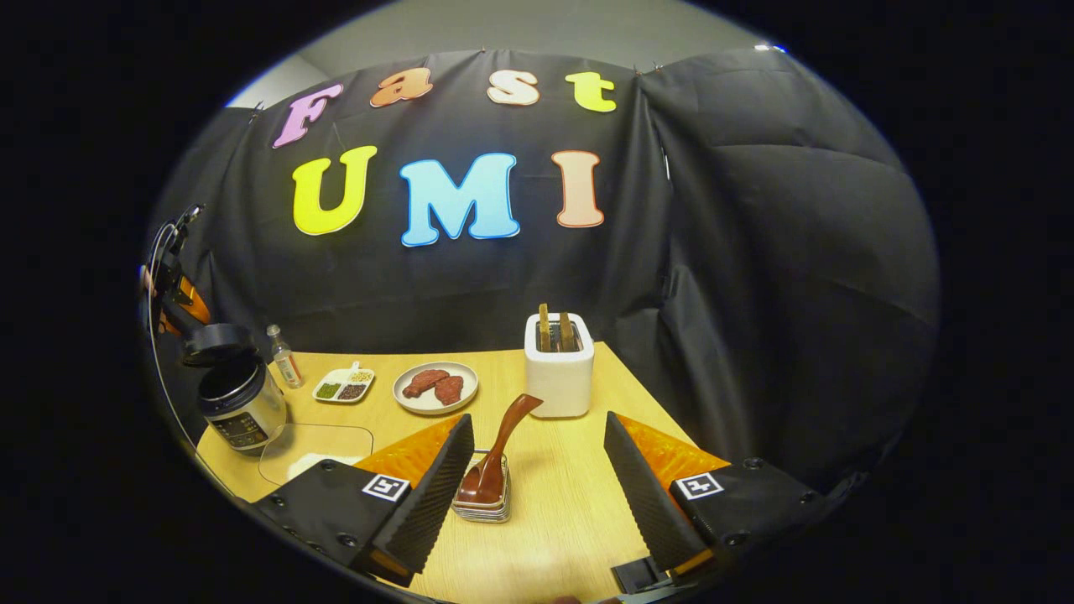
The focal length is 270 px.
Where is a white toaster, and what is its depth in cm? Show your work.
Pixel: (559, 373)
Edge pixels: (525, 361), (593, 361)
Size in the image = 593 - 525 = 68 px
Actual size ≈ 11.0 cm
Depth = focal length * actual size / size in the image = 270 * 11.0 / 68 = 43.7 cm
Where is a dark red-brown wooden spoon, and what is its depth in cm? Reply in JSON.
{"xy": [512, 424], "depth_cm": 27.3}
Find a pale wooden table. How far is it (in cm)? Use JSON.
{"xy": [571, 503], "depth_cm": 26.0}
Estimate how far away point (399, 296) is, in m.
0.736
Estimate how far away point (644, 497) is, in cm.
7.0
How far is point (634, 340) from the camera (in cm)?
88.0
